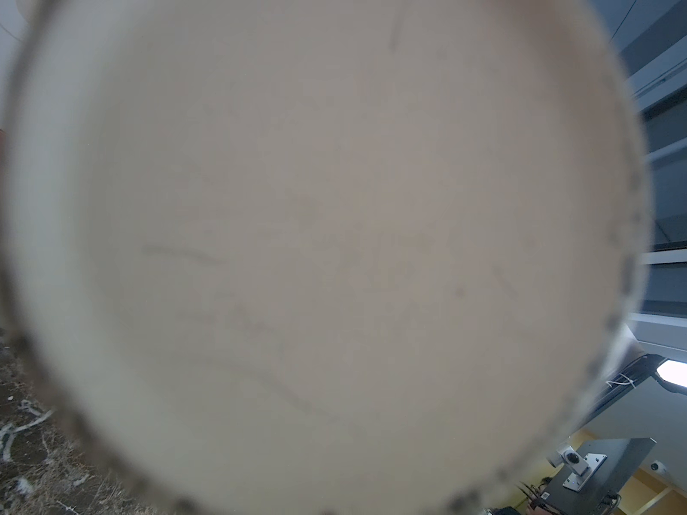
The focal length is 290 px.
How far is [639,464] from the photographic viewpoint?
0.587 metres

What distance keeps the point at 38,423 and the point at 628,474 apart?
98.7 centimetres

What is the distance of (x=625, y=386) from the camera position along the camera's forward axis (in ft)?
2.503

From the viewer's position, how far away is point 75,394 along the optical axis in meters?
0.045

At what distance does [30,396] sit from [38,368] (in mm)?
385

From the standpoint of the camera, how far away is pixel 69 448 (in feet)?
0.990

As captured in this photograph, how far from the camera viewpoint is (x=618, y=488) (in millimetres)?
583

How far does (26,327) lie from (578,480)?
1.073 meters

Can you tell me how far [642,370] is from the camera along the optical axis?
76.0 centimetres

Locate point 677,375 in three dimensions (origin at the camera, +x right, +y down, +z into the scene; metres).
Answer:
(0.808, 0.267, 0.674)

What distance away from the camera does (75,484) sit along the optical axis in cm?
28.9

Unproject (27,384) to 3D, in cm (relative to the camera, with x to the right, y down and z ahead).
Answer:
(-32.3, 12.2, 30.0)

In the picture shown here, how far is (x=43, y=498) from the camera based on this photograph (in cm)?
26.3

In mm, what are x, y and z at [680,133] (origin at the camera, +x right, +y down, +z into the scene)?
(2476, -850, 2052)

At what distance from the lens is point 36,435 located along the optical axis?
0.928 feet
